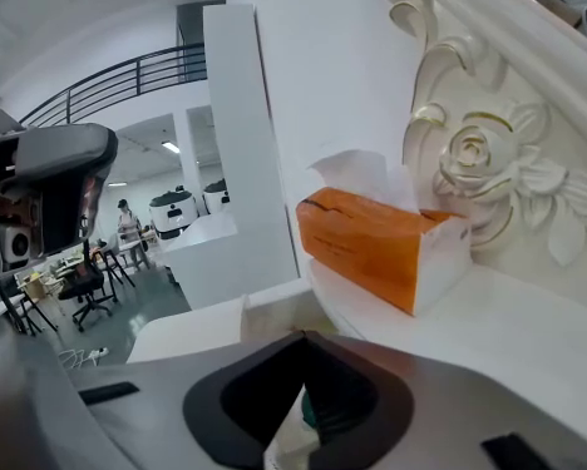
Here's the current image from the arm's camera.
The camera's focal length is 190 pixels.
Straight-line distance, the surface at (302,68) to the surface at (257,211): 59.3 centimeters.
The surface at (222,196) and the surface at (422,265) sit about 233.3 centimeters from each other.
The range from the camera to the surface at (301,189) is 61.3 centimeters.
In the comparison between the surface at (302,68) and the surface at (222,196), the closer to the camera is the surface at (302,68).
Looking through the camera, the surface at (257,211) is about 84.9 centimeters away.
